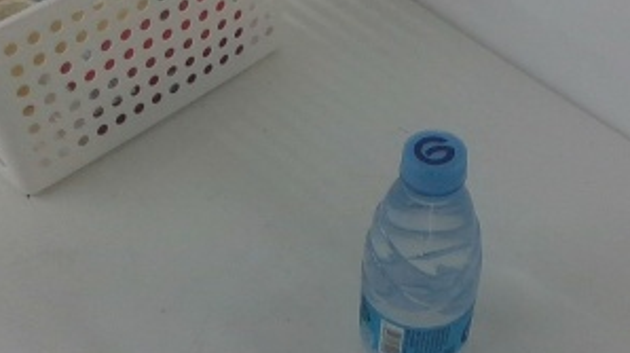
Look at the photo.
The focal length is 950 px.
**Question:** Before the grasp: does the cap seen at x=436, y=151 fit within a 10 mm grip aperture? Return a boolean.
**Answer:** False

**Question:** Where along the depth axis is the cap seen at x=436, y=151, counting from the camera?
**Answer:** 0.452 m.

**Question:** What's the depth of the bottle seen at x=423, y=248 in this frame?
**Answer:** 0.479 m.

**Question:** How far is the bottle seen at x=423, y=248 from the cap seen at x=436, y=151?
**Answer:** 0.053 m.

